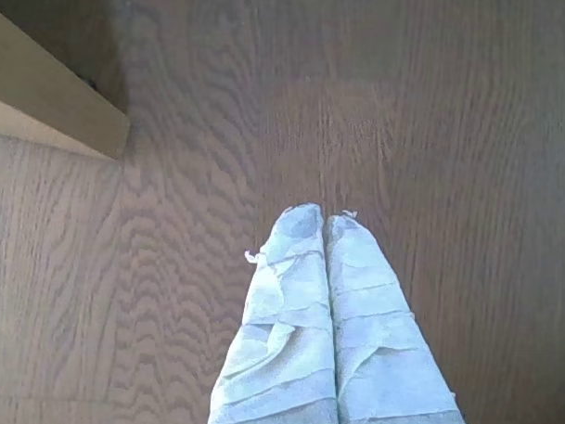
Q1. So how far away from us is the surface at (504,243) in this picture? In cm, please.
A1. 59.8 cm

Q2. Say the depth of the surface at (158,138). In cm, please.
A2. 60.0 cm

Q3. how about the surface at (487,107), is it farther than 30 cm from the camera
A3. yes

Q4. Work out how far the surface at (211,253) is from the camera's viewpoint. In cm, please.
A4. 59.2 cm

